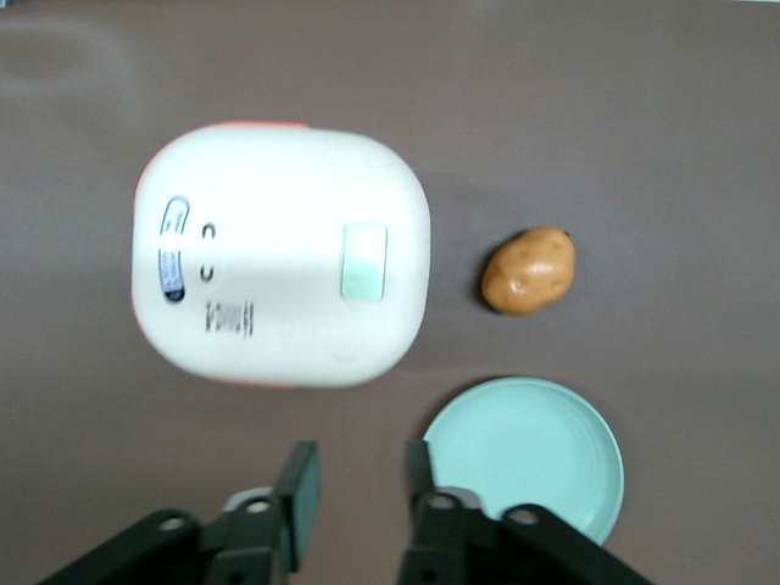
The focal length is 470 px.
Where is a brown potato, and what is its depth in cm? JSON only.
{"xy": [528, 269], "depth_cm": 40.6}
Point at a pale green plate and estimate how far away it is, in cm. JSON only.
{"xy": [525, 458], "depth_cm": 45.8}
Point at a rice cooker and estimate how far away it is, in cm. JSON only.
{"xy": [282, 256], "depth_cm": 27.9}
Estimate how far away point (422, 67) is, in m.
0.452
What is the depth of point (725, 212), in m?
0.452
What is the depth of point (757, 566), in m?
0.465
